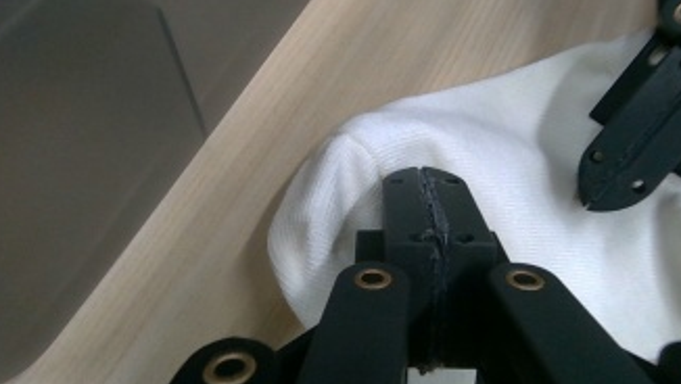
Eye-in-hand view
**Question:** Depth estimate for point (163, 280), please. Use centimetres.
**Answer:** 11.3 centimetres

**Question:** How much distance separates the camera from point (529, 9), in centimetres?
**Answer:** 15.3 centimetres

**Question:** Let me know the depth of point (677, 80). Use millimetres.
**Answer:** 93 millimetres

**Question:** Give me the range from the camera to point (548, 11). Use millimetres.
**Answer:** 152 millimetres

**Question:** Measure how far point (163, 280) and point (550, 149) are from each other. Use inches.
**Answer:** 3.9 inches

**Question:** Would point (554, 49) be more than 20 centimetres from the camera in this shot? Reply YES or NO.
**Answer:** NO

